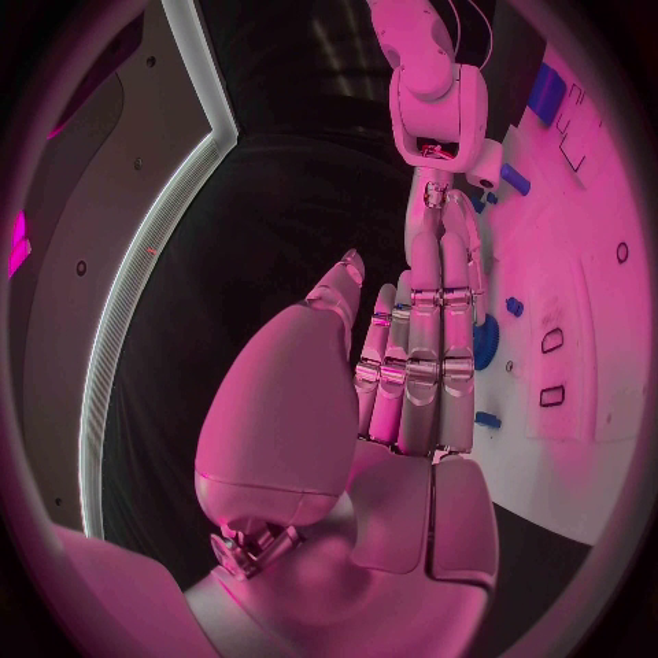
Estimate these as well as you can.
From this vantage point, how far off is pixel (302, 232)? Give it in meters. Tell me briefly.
The z-distance from the camera to pixel (302, 232) is 0.769 meters.
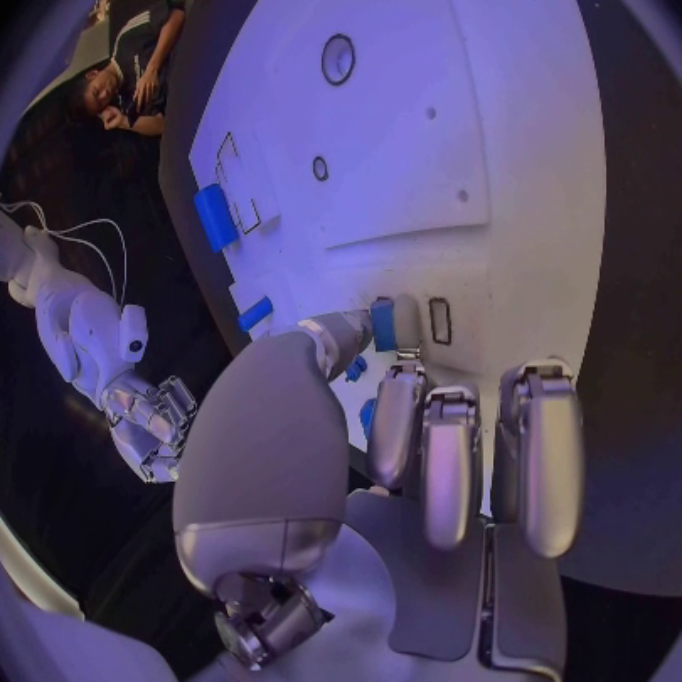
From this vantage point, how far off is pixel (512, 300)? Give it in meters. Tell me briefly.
The z-distance from the camera to pixel (512, 300) is 0.094 meters.
